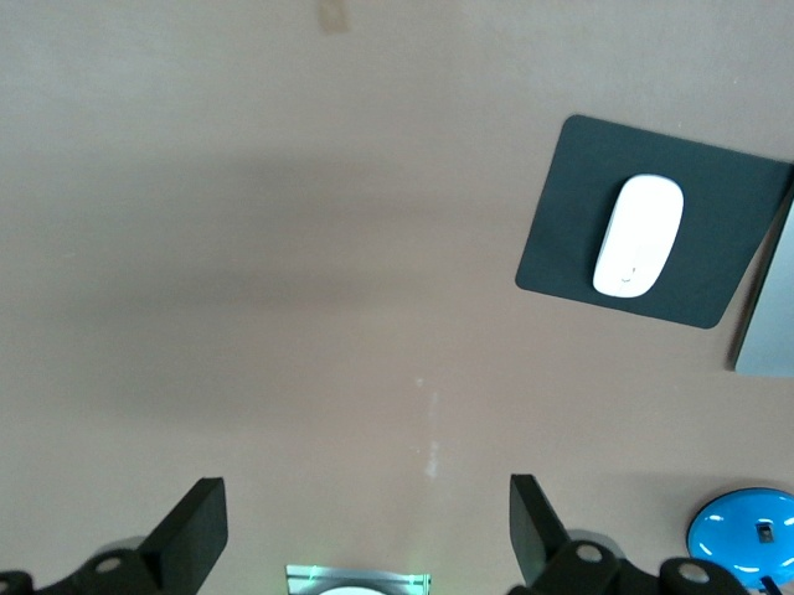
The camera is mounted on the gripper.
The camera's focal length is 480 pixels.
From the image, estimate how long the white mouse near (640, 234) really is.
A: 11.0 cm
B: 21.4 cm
A
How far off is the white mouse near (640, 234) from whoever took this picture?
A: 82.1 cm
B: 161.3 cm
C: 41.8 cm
C
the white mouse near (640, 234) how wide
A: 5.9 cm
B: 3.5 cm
A
